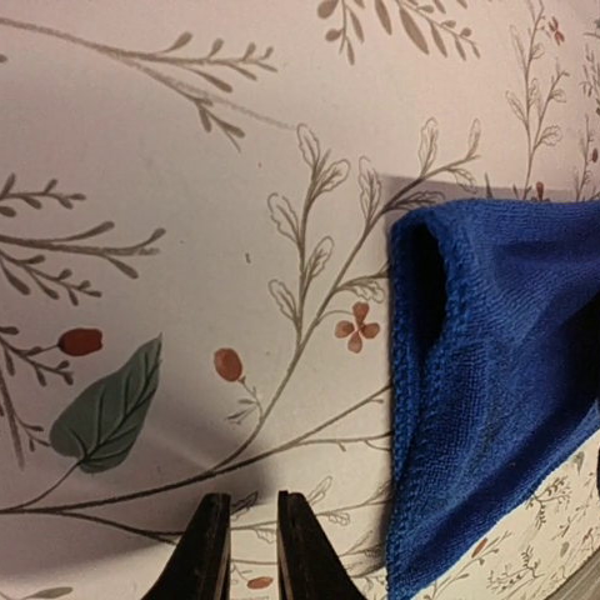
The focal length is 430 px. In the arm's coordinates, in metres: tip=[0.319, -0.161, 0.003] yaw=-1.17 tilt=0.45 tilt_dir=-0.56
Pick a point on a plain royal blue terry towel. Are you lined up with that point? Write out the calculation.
Plain royal blue terry towel: pixel (524, 306)
Spot straight below the gripper: (247, 500)
Gap right in the picture ~ 0.072 m
Gap up in the picture ~ 0.047 m
Picture right, in the arm's axes = (cos(yaw), sin(yaw)) = (cos(-1.17), sin(-1.17)) = (0.390, -0.921)
Picture up, in the arm's axes = (-sin(yaw), cos(yaw)) = (0.921, 0.390)
Move = gap right * picture right + gap up * picture up = 0.072 * (0.390, -0.921) + 0.047 * (0.921, 0.390) = (0.071, -0.048) m
New position = tip + move = (0.319, -0.161) + (0.071, -0.048) = (0.390, -0.209) m
Length of the move = sqrt(0.071**2 + (-0.048)**2) = 0.086 m
Lined up (within 0.02 m)? 0.086 >= 0.02, so no
